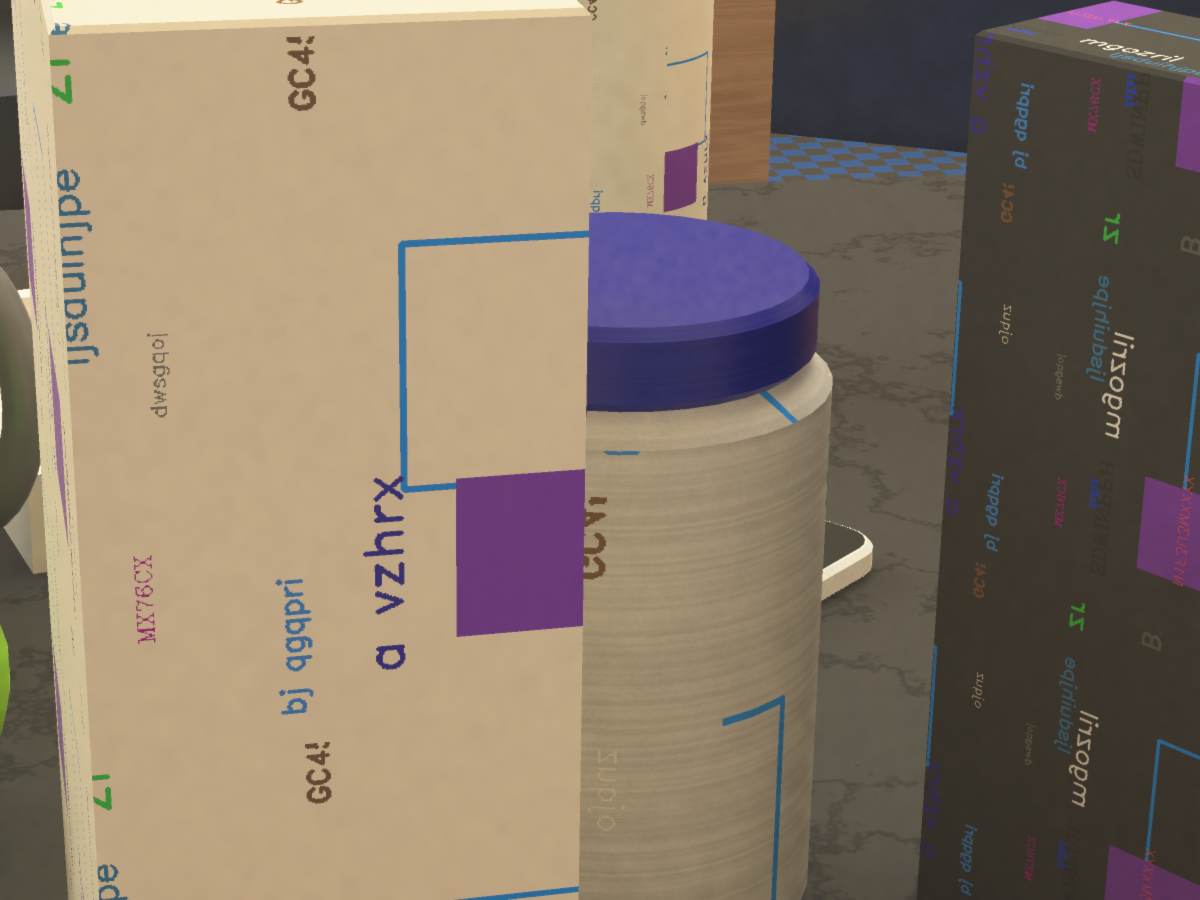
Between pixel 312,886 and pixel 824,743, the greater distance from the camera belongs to pixel 824,743.
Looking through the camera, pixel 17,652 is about 62.3 cm away.
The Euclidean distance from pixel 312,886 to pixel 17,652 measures 29.2 cm.
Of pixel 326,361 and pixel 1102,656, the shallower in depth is pixel 326,361.
